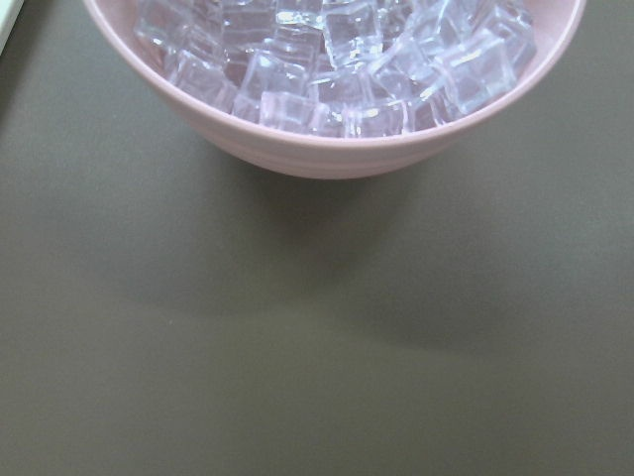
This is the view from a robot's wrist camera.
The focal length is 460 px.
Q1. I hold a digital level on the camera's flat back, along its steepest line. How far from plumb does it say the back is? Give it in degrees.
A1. 74

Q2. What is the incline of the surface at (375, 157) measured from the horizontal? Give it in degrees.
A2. 84

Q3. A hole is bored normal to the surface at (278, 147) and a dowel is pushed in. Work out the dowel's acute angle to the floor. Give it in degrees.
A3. 8

